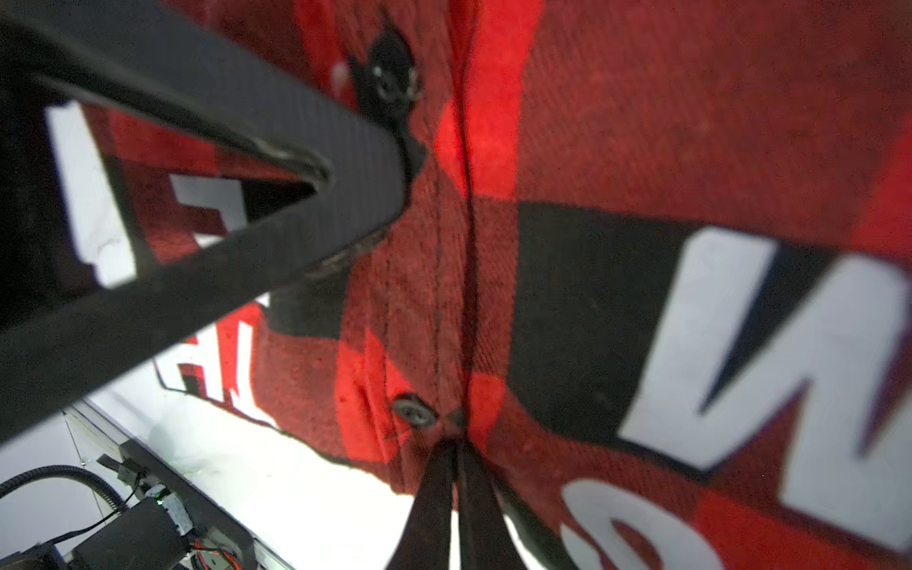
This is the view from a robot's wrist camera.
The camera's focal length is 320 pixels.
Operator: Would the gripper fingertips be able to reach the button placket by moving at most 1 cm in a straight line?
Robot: no
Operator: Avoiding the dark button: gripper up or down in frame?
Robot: down
